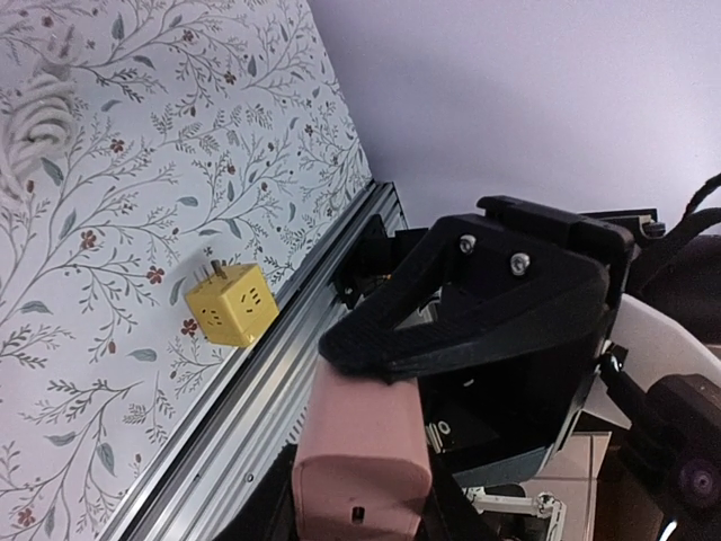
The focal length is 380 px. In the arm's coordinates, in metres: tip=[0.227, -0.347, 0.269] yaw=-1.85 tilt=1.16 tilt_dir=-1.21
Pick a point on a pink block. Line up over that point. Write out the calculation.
Pink block: pixel (362, 470)
Where the gripper would land: (46, 358)
Error right in the image ≈ -0.026 m (as if seen from straight overhead; perspective puts the point's pixel right of the landing spot)
Error up in the image ≈ 0.009 m (as if seen from straight overhead; perspective puts the point's pixel below the landing spot)
Image right, in the arm's axes = (cos(yaw), sin(yaw)) = (cos(-1.85), sin(-1.85)) = (-0.276, -0.961)
Image up, in the arm's axes = (-sin(yaw), cos(yaw)) = (0.961, -0.276)
Move = error right * image right + error up * image up = -0.026 * (-0.276, -0.961) + 0.009 * (0.961, -0.276) = (0.016, 0.023) m
New position = tip + move = (0.227, -0.347) + (0.016, 0.023) = (0.243, -0.324) m
Distance to move = sqrt(0.016^2 + 0.023^2) = 0.028 m
Lined up before moving (within 0.02 m)? 0.028 >= 0.02, so no
